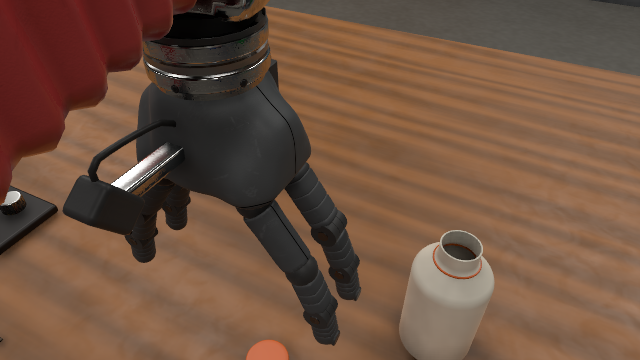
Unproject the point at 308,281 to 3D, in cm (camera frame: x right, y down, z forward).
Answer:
(-0.6, 5.6, 25.3)

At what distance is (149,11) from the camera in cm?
12.6

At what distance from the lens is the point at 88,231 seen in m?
0.531

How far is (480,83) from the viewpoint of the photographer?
31.89 inches

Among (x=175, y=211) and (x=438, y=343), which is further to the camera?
(x=438, y=343)

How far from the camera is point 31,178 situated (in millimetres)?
603

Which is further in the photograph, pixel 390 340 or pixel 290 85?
pixel 290 85

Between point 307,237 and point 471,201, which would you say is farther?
point 471,201

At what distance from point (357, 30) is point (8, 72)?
961mm

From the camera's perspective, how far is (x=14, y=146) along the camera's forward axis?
9.4 cm

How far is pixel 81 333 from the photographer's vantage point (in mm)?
431

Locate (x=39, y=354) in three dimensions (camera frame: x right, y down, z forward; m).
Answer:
(-0.255, 0.159, 0.415)

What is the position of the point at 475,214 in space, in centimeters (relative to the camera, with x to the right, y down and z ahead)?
(19.0, 4.2, 55.7)

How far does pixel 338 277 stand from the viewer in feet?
0.975

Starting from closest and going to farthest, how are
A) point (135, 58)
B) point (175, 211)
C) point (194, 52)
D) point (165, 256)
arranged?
point (135, 58), point (194, 52), point (175, 211), point (165, 256)

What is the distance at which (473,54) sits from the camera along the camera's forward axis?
2.953 ft

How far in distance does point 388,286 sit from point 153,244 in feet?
0.817

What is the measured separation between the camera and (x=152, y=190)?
10.39 inches

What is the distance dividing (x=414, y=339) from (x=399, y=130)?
36.9cm

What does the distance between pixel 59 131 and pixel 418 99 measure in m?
0.713

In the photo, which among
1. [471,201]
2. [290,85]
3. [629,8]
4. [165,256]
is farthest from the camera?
[629,8]

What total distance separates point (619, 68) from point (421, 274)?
3.007 m

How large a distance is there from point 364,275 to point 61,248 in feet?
1.113
